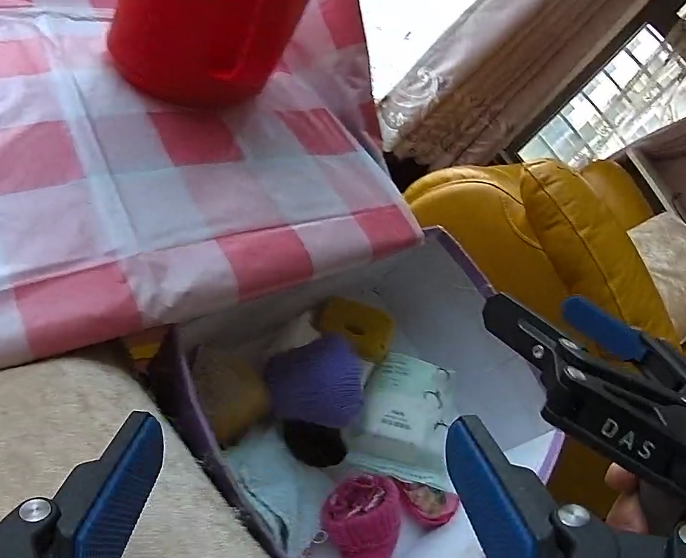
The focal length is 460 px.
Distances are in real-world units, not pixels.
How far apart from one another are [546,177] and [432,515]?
0.48 m

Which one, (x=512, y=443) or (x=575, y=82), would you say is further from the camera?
(x=575, y=82)

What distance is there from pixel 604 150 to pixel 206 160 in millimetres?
1964

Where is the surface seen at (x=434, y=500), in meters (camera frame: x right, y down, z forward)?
(0.084, 0.193, 0.365)

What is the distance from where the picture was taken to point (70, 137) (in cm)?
22.5

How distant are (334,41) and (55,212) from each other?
0.29m

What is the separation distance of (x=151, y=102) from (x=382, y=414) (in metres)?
0.30

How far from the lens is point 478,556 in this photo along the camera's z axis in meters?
0.28

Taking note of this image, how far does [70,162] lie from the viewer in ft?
0.71

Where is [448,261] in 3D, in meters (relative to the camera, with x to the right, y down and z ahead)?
(0.105, -0.017, 0.449)

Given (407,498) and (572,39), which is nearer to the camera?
(407,498)

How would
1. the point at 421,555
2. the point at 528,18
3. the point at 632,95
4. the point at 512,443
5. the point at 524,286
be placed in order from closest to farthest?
the point at 421,555 → the point at 512,443 → the point at 524,286 → the point at 528,18 → the point at 632,95

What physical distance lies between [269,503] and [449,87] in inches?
47.31

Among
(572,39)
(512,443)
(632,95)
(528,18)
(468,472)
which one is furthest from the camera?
(632,95)

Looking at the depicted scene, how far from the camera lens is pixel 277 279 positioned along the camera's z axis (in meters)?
0.26

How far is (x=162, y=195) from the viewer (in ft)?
0.79

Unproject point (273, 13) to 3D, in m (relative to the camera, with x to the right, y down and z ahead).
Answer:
(-0.041, -0.169, 0.255)

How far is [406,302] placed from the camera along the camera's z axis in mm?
492

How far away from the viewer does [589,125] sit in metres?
1.76

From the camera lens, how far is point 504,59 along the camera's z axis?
43.65 inches

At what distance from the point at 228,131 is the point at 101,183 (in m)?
0.11

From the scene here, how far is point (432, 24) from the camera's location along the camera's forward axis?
3.627 feet

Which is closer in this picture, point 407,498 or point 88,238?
point 88,238
